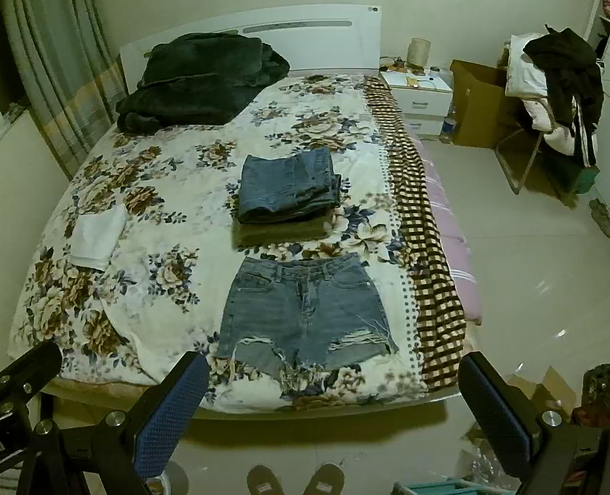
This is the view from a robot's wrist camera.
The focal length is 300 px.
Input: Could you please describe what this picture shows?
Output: A bedroom is seen from above two gripper jaws, with denim shorts laid flat on a flowery bed, a stack of folded clothes behind them, a dark bundle near the headboard, and a chair piled with clothes to the right.
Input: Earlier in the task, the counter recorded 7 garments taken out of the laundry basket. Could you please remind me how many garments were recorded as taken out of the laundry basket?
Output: 7 garments
Input: Is the clothes-laden chair at 554,99 less than 43 cm out from the lens? Return a boolean.
Output: False
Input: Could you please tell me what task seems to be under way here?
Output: It looks like clothes are being folded and stacked on a bed.
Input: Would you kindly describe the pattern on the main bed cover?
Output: The cover is a cream colour with a print of brown and dark flowers and leaves.
Input: Can you estimate how far the surface at 169,76 is from the surface at 135,194?
Output: 70.5 cm
